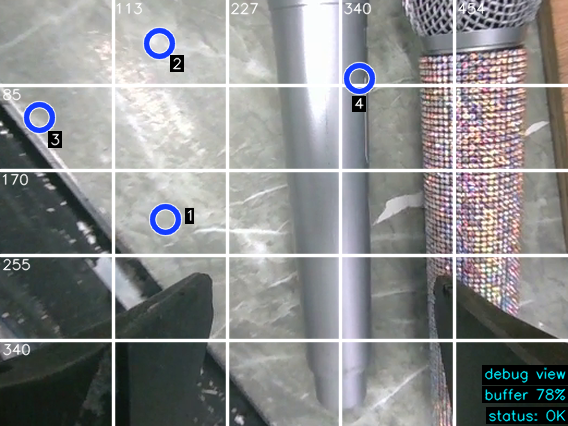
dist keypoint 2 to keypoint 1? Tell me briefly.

Around 0.075 metres.

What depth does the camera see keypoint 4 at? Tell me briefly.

0.169 metres, roughly.

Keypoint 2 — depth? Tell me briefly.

Around 0.200 metres.

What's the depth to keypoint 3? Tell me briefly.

About 0.212 metres from the camera.

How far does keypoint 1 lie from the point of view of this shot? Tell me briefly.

Estimated at 0.222 metres.

